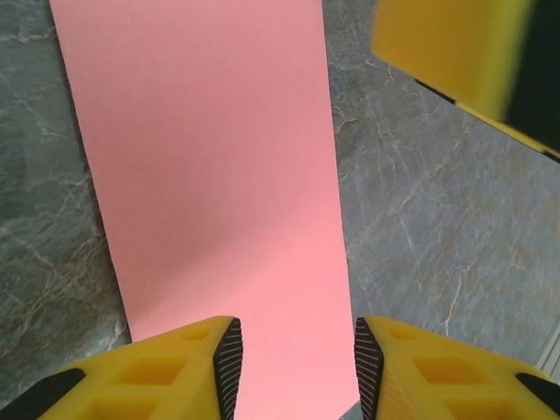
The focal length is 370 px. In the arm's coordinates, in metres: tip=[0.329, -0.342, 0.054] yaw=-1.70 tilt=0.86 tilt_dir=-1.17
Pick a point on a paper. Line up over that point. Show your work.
Paper: at (196, 68)
Where the gripper would land: (214, 296)
Gap right in the picture ≈ -0.004 m
Gap up in the picture ≈ 0.073 m
Picture right, in the arm's axes = (cos(yaw), sin(yaw)) = (cos(-1.70), sin(-1.70)) = (-0.129, -0.992)
Picture up, in the arm's axes = (-sin(yaw), cos(yaw)) = (0.992, -0.129)
Move = gap right × picture right + gap up × picture up = -0.004 × (-0.129, -0.992) + 0.073 × (0.992, -0.129) = (0.073, -0.005) m
Target = tip + move = (0.329, -0.342) + (0.073, -0.005) = (0.402, -0.347) m
Distance to move = √(0.073² + (-0.005)²) = 0.073 m
Already lined up (within 0.02 m)? 0.073 ≥ 0.02, so no
